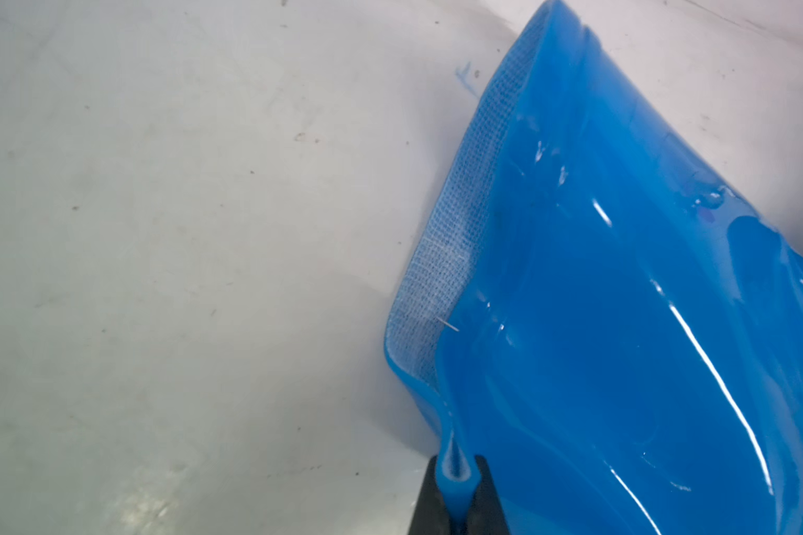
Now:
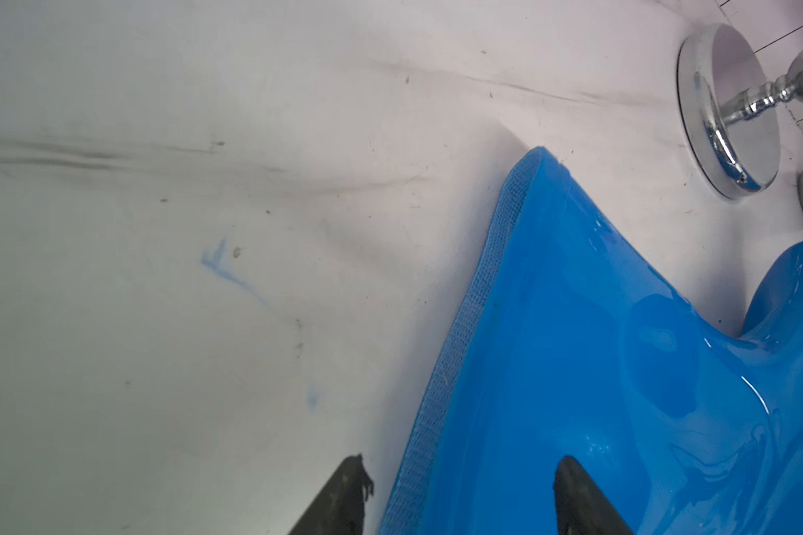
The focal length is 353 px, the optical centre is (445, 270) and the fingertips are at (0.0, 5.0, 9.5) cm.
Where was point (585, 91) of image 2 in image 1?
[748, 18]
